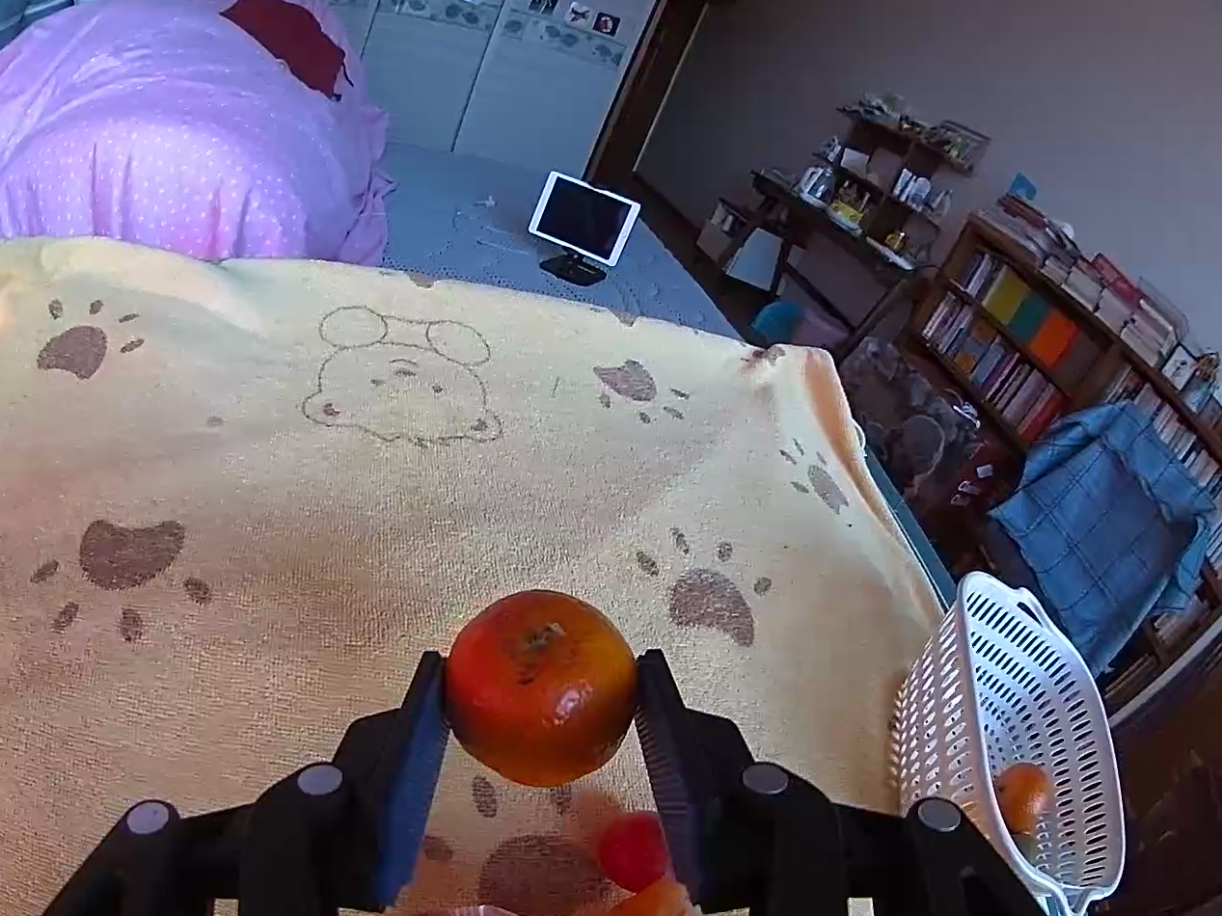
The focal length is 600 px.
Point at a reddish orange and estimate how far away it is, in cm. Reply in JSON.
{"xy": [539, 672], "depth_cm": 10.6}
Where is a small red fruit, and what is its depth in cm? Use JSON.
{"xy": [631, 850], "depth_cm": 16.1}
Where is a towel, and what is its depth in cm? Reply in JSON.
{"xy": [153, 520], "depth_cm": 19.0}
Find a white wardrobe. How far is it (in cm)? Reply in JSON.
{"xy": [497, 7], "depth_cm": 244.2}
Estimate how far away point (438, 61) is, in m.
2.64
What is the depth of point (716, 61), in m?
3.64
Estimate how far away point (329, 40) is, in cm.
128.9
